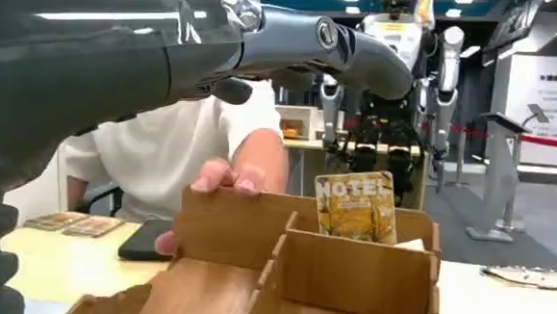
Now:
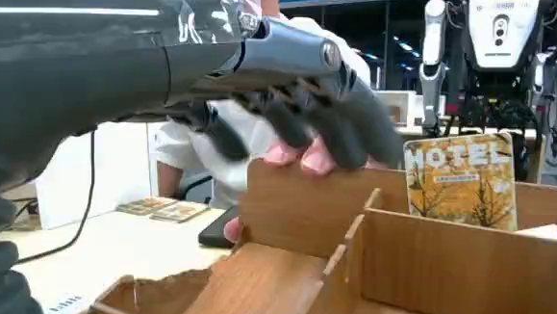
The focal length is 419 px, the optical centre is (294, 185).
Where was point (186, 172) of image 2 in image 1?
[90, 185]
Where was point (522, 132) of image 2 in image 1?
[409, 149]
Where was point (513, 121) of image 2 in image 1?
[401, 139]
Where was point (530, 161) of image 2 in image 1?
[415, 174]
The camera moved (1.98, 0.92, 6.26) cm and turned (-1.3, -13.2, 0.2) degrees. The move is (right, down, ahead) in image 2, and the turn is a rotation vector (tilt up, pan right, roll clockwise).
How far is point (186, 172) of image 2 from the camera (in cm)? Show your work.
Same point in image 1: (90, 185)
Lens distortion: small
With the camera's turn undone = (90, 185) rotated by (1.3, 13.2, -0.2) degrees = (199, 176)
Parallax in x = 199 - 186 = 13 px
Pixels from centre = 199 - 294 = -95 px
Depth = (focal length × move right - pixels from centre × move ahead) / parallax = (419 × 1.98 - (-95) × 6.26) / 13 = (829.62 - (-594.7)) / 13 = 1424.32 / 13 = 109.6 cm
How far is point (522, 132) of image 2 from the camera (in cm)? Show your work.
Same point in image 1: (409, 149)
Lens distortion: small
With the camera's turn undone = (409, 149) rotated by (1.3, 13.2, -0.2) degrees = (522, 135)
Parallax in y = 135 - 132 = 3 px, too small to triangulate
Depth by eye ≈ 198.6 cm
